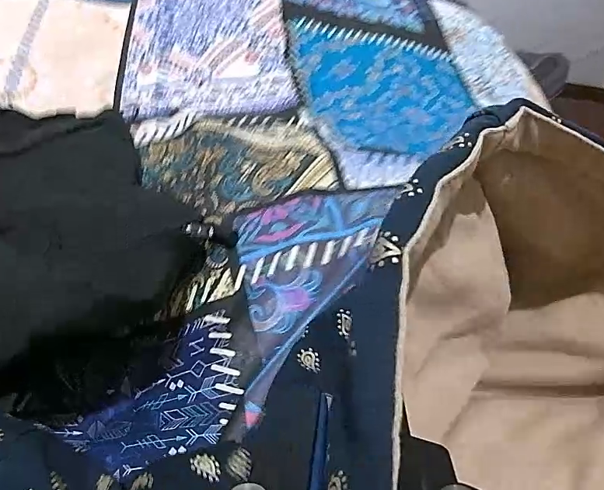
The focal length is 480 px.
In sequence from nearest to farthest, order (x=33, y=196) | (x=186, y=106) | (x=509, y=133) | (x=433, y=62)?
1. (x=509, y=133)
2. (x=33, y=196)
3. (x=186, y=106)
4. (x=433, y=62)

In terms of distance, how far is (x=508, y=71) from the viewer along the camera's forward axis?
578 millimetres

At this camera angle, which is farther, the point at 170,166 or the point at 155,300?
the point at 170,166

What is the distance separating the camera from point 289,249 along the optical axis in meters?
0.26

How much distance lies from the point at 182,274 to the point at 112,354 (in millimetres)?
54

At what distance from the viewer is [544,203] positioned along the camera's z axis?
0.15m

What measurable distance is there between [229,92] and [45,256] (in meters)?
0.28

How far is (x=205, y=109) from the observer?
407 mm

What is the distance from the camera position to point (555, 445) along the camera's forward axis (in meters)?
0.15

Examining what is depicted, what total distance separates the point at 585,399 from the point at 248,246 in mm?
189

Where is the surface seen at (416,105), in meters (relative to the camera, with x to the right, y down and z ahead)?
(0.118, -0.150, 0.481)

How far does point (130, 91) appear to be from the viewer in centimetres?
41.3

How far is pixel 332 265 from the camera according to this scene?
0.25 metres

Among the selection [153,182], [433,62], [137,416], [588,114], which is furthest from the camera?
[588,114]

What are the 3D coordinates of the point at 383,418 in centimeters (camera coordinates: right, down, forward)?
(1.5, 3.4, 8.7)

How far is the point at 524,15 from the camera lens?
147.7 centimetres

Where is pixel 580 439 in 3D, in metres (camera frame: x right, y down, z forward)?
(0.110, 0.076, 0.154)

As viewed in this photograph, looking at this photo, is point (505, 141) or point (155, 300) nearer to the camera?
point (505, 141)

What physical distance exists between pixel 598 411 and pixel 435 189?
12.3 cm

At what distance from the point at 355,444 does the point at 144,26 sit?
19.47 inches

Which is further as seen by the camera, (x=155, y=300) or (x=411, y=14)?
(x=411, y=14)

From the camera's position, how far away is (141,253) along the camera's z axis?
209 millimetres

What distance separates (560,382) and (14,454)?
0.698 ft
